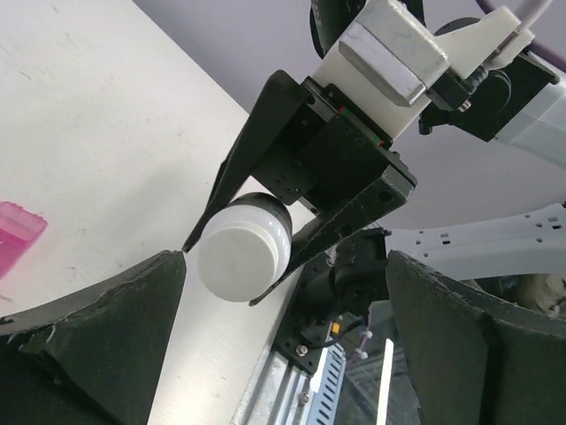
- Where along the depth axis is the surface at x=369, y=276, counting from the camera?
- 15.4 in
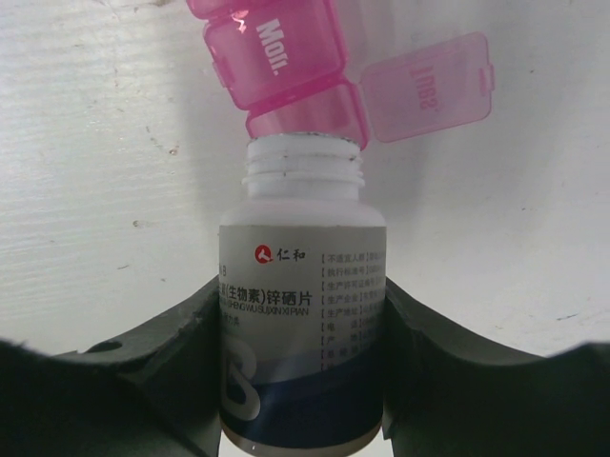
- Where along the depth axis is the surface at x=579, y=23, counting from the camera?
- 5.2 in
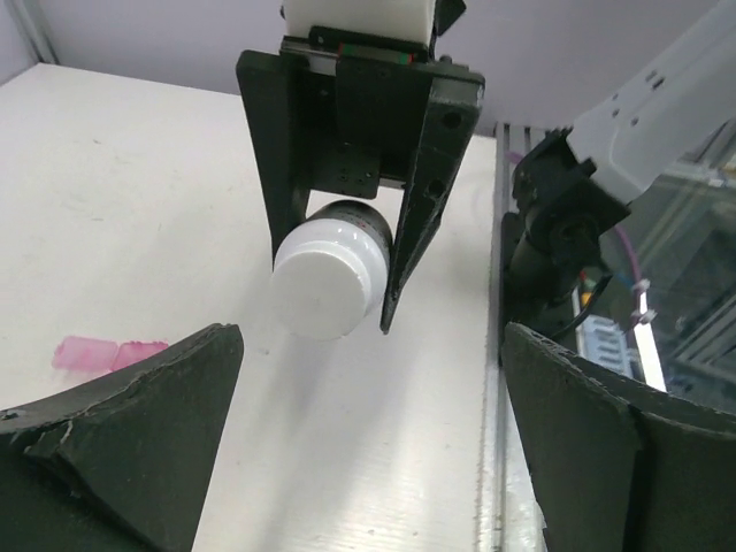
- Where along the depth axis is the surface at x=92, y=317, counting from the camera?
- 15.5 in
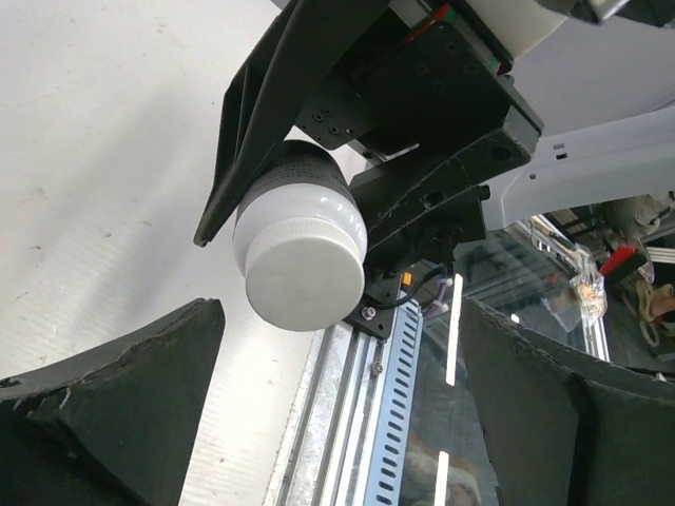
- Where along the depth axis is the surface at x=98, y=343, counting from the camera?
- 10.5 in
